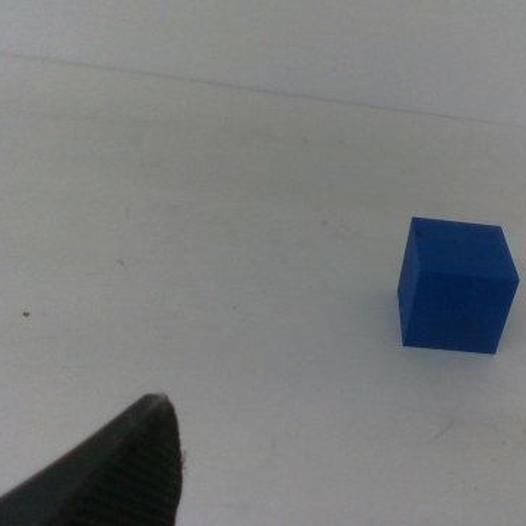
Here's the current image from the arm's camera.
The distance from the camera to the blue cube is 33 centimeters.
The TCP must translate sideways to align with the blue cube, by 5 centimeters right.
